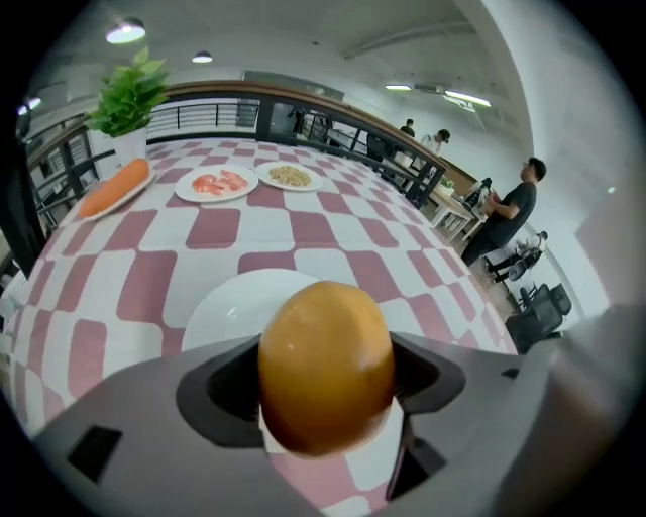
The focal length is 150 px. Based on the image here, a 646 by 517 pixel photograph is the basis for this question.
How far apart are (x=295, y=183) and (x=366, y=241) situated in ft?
0.67

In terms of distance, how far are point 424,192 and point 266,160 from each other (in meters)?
1.29

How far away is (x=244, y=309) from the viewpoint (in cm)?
12.9

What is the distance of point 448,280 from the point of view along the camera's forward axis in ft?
0.88

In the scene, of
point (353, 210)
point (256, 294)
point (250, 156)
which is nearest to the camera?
point (256, 294)

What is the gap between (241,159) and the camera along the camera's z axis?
0.35 metres

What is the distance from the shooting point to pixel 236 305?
129mm

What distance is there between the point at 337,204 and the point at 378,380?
0.31m

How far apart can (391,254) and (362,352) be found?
0.22 m

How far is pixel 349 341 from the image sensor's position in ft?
0.25

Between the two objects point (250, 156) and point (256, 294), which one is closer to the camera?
point (256, 294)

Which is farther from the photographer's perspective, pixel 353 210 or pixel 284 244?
pixel 353 210

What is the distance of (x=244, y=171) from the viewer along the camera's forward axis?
28.7 cm

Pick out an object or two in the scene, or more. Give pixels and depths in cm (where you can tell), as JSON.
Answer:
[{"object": "pink-and-white checked tablecloth", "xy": [150, 273]}, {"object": "white plate", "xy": [226, 308], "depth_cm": 12.4}]

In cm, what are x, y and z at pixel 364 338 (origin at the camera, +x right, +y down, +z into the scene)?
(2.3, 4.4, 7.8)

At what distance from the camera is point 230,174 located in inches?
10.50

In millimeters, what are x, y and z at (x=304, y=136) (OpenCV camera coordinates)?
(-735, -4512, 4654)

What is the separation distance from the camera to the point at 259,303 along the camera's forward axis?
13.8 centimetres
